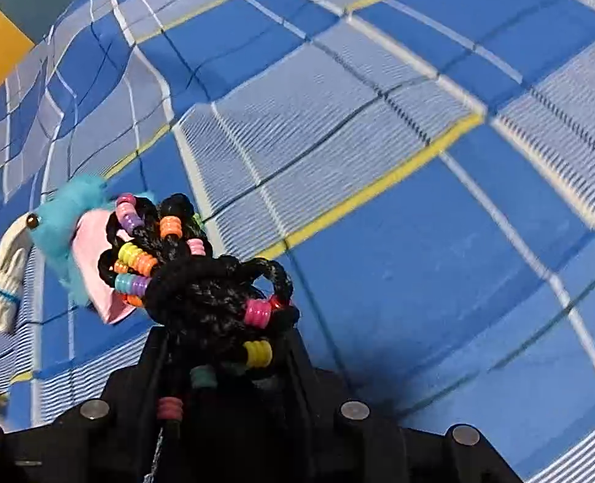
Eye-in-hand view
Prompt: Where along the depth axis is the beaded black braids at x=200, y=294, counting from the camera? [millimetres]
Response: 103mm

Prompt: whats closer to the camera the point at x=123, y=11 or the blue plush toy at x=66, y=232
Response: the blue plush toy at x=66, y=232

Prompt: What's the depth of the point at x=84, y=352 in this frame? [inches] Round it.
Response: 9in

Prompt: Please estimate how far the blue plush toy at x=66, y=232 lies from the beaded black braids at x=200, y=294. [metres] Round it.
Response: 0.16m

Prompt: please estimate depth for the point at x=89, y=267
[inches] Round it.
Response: 8in

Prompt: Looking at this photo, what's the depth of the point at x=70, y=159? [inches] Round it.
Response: 14in

